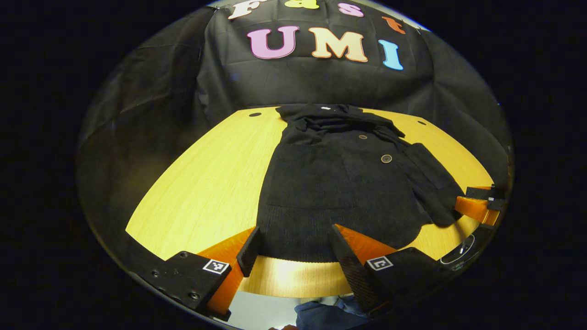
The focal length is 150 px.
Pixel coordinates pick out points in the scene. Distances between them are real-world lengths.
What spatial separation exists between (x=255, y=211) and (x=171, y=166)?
269mm

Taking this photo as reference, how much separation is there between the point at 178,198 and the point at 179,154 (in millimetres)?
465

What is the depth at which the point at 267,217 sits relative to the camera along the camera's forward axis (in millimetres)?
154

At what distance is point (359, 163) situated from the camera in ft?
0.728

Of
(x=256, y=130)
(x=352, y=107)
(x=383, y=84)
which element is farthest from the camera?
(x=383, y=84)

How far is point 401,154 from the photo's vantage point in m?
0.235

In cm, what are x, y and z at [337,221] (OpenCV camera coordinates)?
(4.8, 6.8, 14.3)

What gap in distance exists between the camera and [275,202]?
0.170m

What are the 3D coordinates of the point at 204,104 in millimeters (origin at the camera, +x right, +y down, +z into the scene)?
(-526, -416, 670)

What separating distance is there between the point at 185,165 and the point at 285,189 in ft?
0.795

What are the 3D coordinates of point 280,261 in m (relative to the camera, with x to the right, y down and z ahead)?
(-0.013, 0.109, 0.116)

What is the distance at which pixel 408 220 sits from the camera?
123 millimetres

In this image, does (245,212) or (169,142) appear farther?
(169,142)

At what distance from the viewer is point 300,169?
214 millimetres

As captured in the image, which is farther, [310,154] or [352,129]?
[352,129]

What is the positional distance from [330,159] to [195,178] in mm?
246

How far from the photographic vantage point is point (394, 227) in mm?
122

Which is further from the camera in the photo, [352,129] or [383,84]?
[383,84]

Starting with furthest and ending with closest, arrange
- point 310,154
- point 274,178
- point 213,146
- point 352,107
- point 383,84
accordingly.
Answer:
point 383,84 > point 352,107 > point 213,146 > point 310,154 > point 274,178

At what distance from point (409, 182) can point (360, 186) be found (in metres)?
0.088

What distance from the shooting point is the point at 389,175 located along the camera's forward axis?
190 millimetres

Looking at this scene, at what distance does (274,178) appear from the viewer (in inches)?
8.03

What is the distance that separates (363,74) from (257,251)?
959mm
